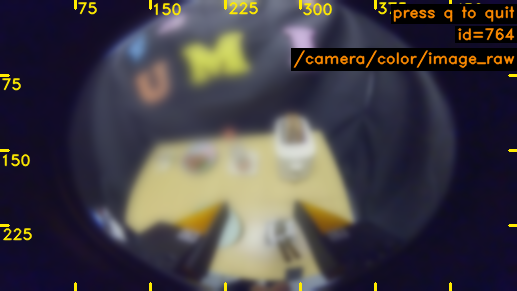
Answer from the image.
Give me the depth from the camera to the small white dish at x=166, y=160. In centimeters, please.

60.2 cm

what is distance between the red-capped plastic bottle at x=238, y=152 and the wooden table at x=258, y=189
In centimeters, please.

17.7 cm

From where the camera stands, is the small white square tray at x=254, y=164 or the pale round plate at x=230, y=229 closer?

The pale round plate

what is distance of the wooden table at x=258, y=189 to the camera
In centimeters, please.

45.4 cm

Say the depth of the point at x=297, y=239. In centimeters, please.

28.8 cm

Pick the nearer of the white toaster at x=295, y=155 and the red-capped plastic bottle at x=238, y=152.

The white toaster

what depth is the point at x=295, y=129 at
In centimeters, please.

39.2 cm

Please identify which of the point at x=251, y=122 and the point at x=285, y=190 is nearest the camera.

The point at x=285, y=190

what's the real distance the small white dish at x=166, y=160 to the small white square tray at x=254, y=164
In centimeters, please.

53.0 cm

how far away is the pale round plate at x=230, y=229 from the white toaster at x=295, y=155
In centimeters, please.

34.1 cm

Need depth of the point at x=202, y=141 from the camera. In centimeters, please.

73.6 cm

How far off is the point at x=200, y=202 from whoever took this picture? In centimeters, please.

42.3 cm

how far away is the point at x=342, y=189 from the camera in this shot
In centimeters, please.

39.8 cm

